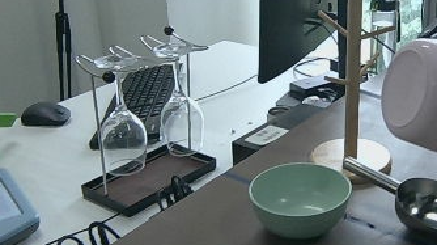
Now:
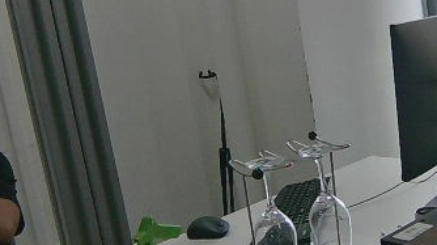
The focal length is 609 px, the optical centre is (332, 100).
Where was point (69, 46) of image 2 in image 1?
out of view
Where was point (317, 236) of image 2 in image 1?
[166, 132]
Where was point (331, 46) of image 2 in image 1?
out of view
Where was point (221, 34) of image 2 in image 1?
out of view
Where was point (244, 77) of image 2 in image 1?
out of view
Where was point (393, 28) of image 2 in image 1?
out of view
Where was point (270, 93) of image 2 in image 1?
out of view
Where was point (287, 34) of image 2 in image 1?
out of view
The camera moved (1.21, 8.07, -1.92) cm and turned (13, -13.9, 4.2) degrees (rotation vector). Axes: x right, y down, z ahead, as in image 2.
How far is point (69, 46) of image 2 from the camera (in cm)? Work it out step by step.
Same point in image 1: out of view, so can't triangulate
Depth by eye ≈ 60.5 cm
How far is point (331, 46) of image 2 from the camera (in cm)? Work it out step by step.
Same point in image 1: out of view, so can't triangulate
Depth by eye ≈ 269.6 cm
